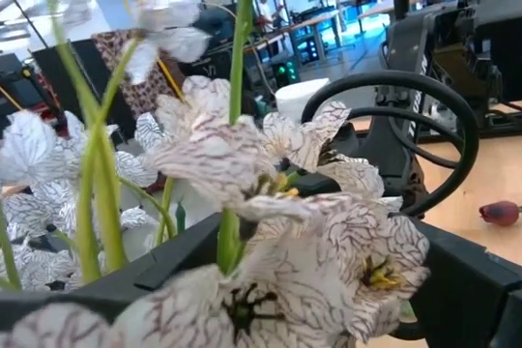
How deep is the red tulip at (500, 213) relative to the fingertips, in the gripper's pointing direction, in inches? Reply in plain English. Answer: The red tulip at (500, 213) lies ahead of the gripper tips, along the gripper axis, by 10.9 inches.
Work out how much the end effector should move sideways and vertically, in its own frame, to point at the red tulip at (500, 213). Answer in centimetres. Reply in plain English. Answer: In the end effector's frame, pointing the fingers straight at the red tulip at (500, 213) calls for a shift of 28.2 centimetres right and 13.1 centimetres down.
